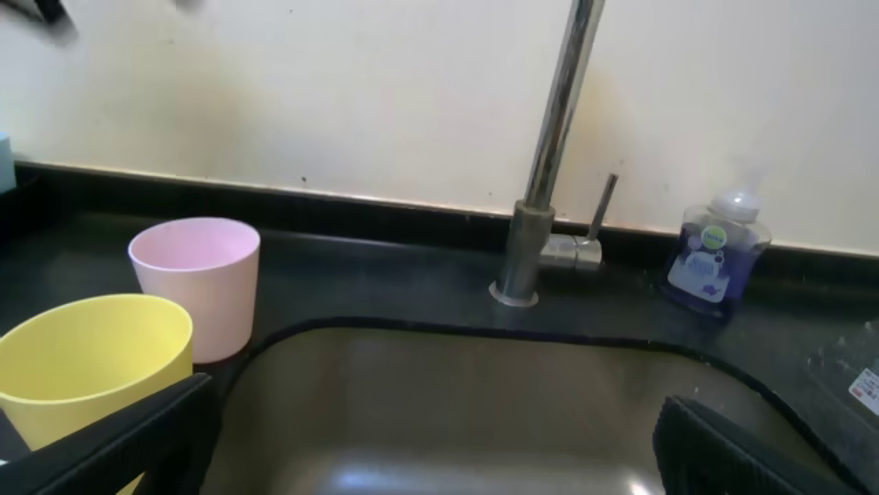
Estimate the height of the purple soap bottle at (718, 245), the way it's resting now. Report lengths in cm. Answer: 11.2 cm
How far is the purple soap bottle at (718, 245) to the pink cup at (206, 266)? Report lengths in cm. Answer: 44.6 cm
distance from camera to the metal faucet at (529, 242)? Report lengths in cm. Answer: 39.0 cm
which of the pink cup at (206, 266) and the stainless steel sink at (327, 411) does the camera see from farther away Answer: The stainless steel sink
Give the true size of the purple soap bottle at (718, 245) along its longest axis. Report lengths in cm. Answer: 12.6 cm
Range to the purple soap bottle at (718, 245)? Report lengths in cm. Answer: 42.6 cm
